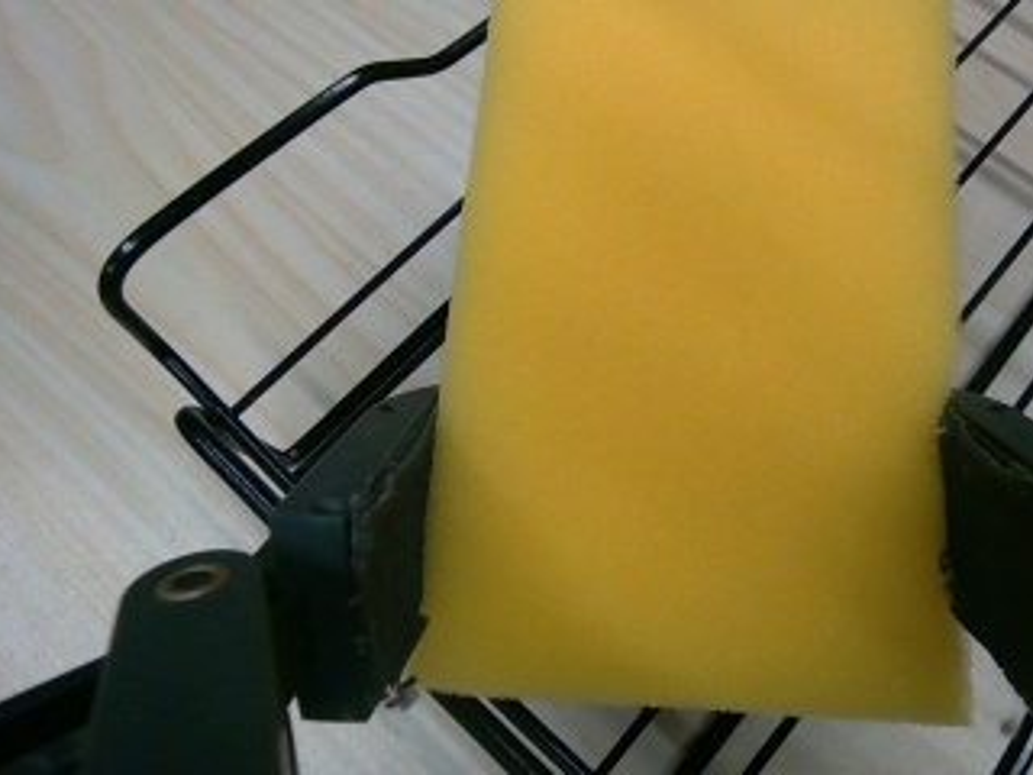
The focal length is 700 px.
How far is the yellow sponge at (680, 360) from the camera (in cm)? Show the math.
Physical span: about 6.7 cm
Edge pixels: (447, 360), (950, 360)
Span in pixels = 950 - 447 = 503 px
Depth = focal length * physical span / span in pixels = 700 * 6.7 / 503 = 9.3 cm
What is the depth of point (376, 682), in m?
0.071
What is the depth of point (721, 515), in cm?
8.9
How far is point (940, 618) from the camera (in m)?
0.087
